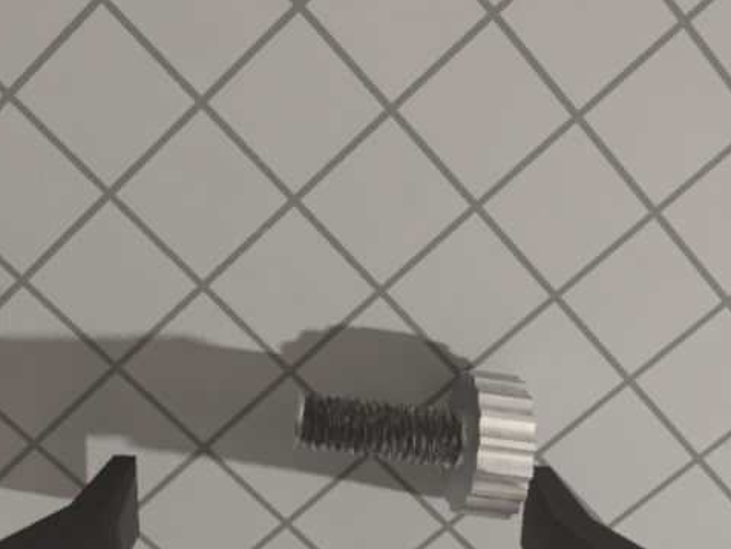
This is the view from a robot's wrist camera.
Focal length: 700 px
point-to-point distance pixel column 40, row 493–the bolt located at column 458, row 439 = 9.5cm.
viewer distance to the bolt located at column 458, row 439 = 13.9cm.
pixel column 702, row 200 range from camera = 15.0cm.
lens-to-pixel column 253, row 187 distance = 14.2cm.
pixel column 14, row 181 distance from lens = 13.8cm.
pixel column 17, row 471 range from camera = 15.4cm.
